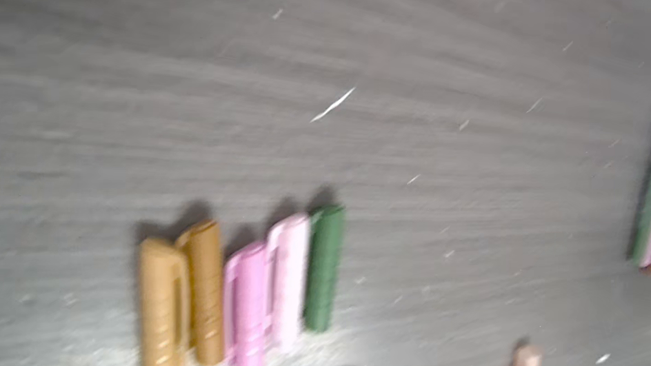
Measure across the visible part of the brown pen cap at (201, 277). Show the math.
Real size ≈ 5.7 cm
Opposite edges: (196, 224), (211, 365)
Size in pixels = √((211 − 196)² + (365 − 224)²) = 142 px
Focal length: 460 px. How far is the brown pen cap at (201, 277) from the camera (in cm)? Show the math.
Depth = focal length × real size / size in pixels = 460 × 5.7 / 142 = 18.5 cm
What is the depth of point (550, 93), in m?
0.295
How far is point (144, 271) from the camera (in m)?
0.175
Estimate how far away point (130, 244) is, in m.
0.180
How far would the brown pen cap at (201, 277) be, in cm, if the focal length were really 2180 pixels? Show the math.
Depth = focal length × real size / size in pixels = 2180 × 5.7 / 142 = 87.5 cm
